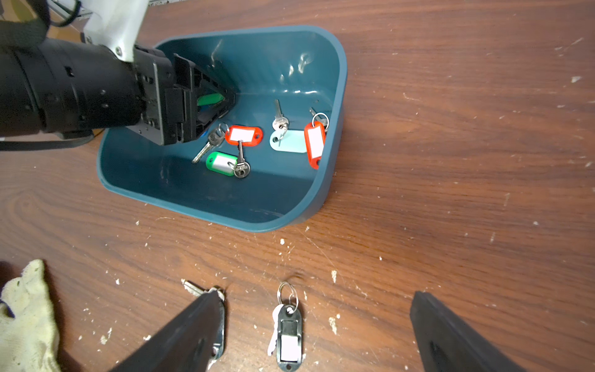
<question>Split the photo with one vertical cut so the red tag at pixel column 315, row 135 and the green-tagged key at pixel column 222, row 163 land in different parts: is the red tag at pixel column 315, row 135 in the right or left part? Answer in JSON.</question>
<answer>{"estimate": "right"}</answer>
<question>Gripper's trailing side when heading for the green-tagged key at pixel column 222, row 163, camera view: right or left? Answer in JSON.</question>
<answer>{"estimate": "right"}</answer>
